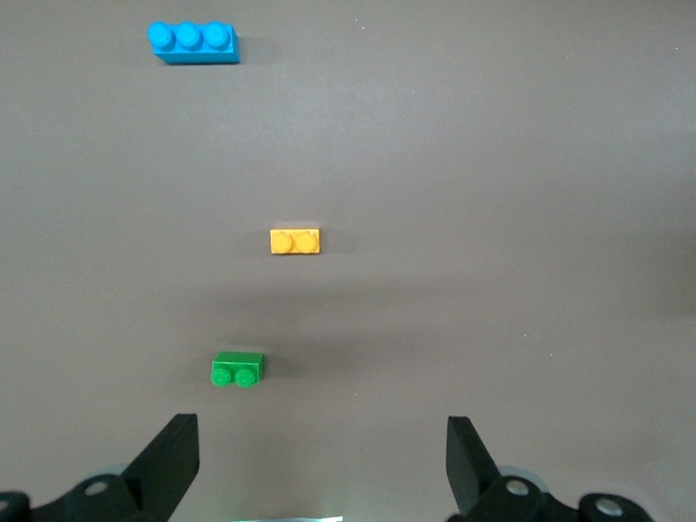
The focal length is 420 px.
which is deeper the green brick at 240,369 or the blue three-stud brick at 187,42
green brick
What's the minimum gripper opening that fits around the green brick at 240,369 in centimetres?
4.5
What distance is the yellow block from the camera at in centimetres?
53.7
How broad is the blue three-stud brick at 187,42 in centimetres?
4.7
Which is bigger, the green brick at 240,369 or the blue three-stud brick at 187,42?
blue three-stud brick
